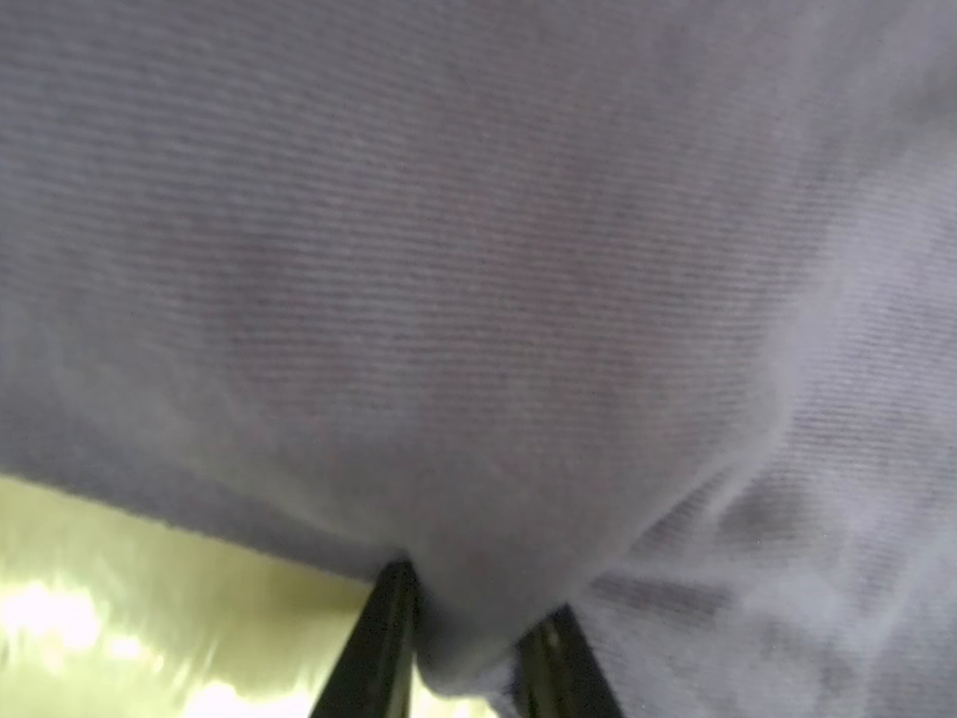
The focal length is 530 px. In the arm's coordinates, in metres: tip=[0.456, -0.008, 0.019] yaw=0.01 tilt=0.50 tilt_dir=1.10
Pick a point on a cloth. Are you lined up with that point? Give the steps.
Cloth: at (730, 95)
Spot straight below the gripper: (467, 603)
Offset right in the image ~ 0.039 m
Offset up in the image ~ 0.080 m
Image right, in the arm's axes = (cos(yaw), sin(yaw)) = (cos(0.01), sin(0.01)) = (1.000, 0.010)
Image up, in the arm's axes = (-sin(yaw), cos(yaw)) = (-0.010, 1.000)
Move = offset right * image right + offset up * image up = 0.039 * (1.000, 0.010) + 0.080 * (-0.010, 1.000) = (0.038, 0.080) m
Goal = tip + move = (0.456, -0.008) + (0.038, 0.080) = (0.494, 0.072) m
Distance to move = sqrt(0.038**2 + 0.080**2) = 0.089 m
Lined up (within 0.02 m)? 0.089 >= 0.02, so no
